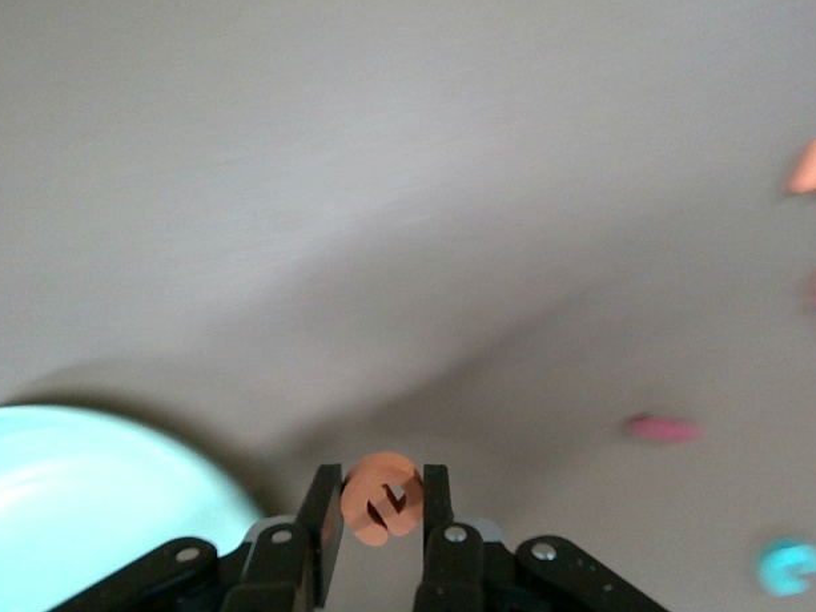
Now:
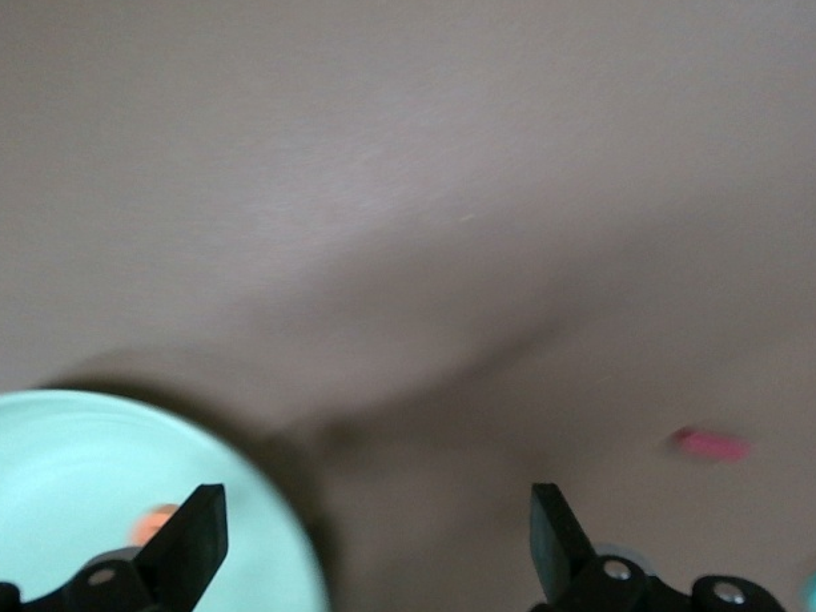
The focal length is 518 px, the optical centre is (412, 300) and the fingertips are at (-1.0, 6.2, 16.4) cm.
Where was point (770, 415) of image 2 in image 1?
[717, 398]
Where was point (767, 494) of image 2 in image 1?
[717, 473]
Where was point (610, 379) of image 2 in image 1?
[572, 371]
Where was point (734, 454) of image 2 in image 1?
[685, 437]
